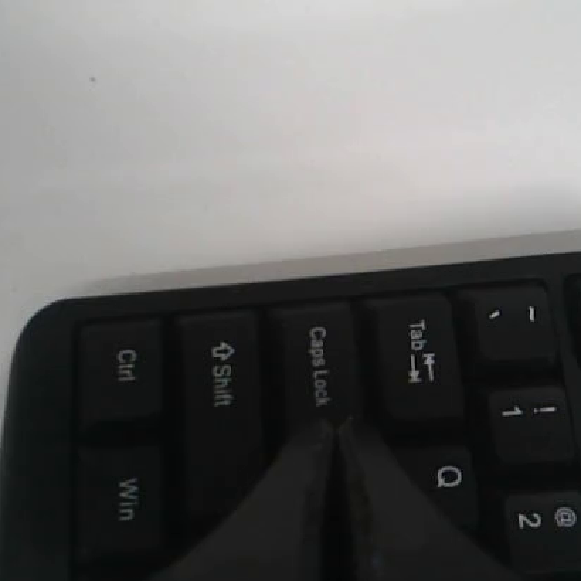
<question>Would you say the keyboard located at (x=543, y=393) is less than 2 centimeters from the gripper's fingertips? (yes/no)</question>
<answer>no</answer>
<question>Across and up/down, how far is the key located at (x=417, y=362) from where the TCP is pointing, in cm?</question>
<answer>1.6 right and 1.8 up</answer>
